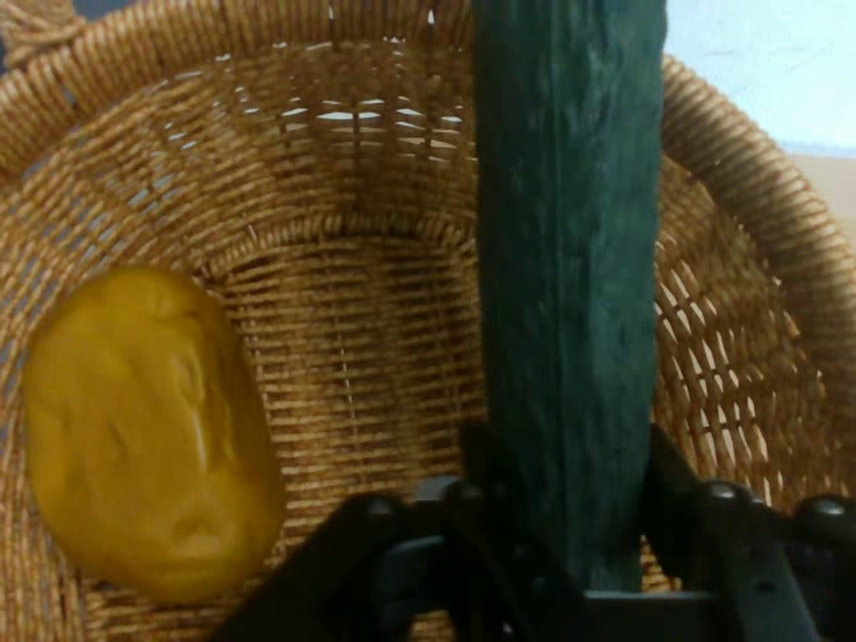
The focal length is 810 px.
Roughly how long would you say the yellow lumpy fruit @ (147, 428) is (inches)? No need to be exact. I'd guess 4 inches.
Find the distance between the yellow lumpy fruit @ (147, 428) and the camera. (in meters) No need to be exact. Maybe 0.20 meters.
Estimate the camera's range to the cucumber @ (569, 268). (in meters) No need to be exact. Estimated at 0.13 meters.
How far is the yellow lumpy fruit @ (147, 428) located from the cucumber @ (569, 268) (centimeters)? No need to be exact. roughly 12 centimeters
